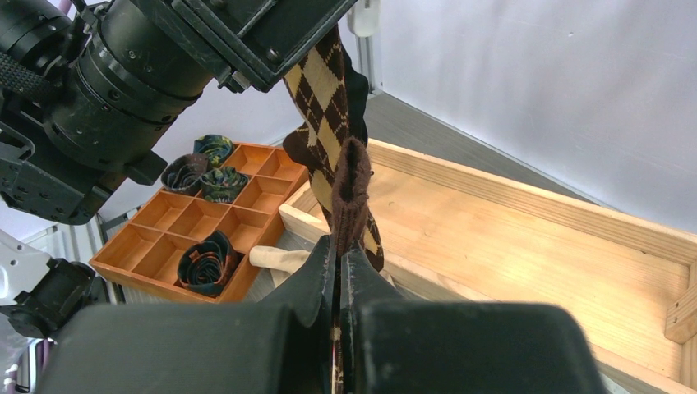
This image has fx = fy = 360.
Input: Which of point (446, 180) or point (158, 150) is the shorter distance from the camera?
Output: point (446, 180)
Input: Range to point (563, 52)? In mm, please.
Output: 540
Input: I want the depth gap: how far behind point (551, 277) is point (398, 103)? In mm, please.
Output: 380
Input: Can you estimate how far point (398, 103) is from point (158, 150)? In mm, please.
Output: 557
